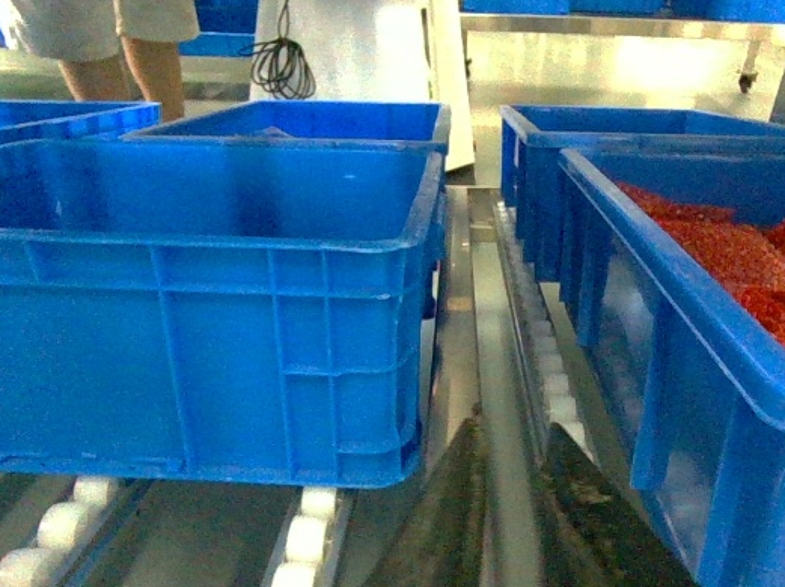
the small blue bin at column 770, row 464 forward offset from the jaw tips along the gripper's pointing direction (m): 0.087
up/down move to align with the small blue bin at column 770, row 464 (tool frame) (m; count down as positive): +0.097
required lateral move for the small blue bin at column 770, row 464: right
